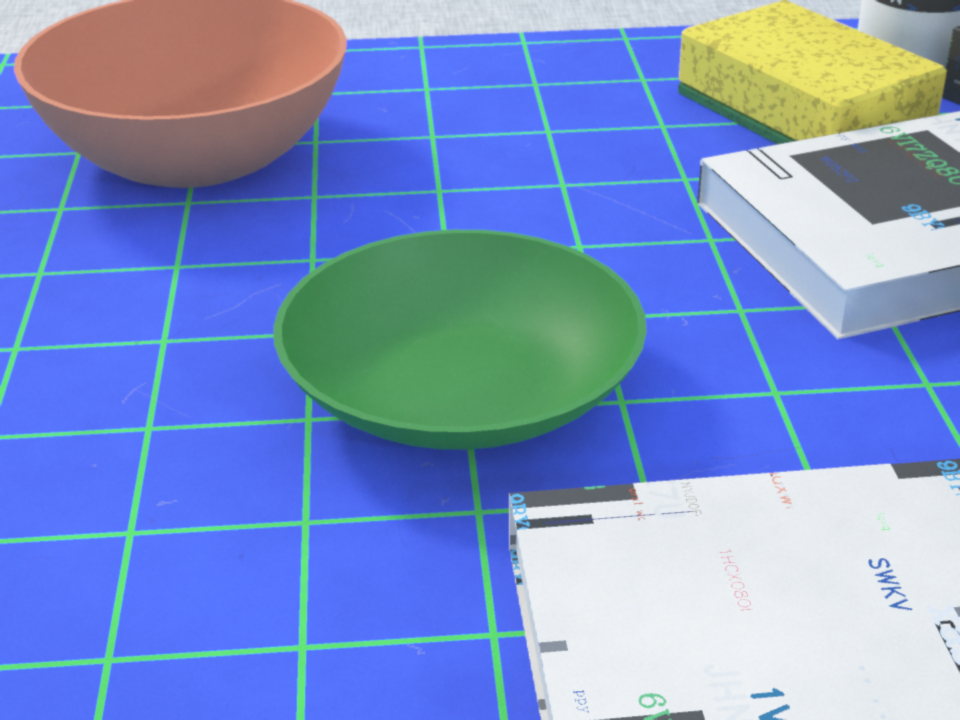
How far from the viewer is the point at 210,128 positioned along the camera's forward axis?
0.624m

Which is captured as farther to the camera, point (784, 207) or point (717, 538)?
point (784, 207)

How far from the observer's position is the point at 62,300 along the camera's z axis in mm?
600

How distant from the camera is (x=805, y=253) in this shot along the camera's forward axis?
0.580 m

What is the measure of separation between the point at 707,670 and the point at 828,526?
73mm

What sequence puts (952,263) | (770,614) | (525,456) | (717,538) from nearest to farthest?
(770,614) → (717,538) → (525,456) → (952,263)

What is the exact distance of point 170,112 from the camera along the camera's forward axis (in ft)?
2.410

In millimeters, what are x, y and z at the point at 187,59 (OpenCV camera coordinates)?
(-147, -151, 742)

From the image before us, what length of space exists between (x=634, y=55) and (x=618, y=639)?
1.531 ft

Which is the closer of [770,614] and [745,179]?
[770,614]

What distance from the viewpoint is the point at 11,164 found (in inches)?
27.65

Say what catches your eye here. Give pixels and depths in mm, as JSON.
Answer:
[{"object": "sponge", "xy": [803, 74], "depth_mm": 693}]

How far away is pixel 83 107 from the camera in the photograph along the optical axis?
708mm

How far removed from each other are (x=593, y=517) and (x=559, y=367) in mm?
110

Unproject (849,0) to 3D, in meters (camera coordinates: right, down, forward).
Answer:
(0.709, -0.690, 2.838)

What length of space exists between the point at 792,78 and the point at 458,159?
160 millimetres

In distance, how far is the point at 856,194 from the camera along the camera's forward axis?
62.0cm

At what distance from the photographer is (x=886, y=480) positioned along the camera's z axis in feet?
1.516
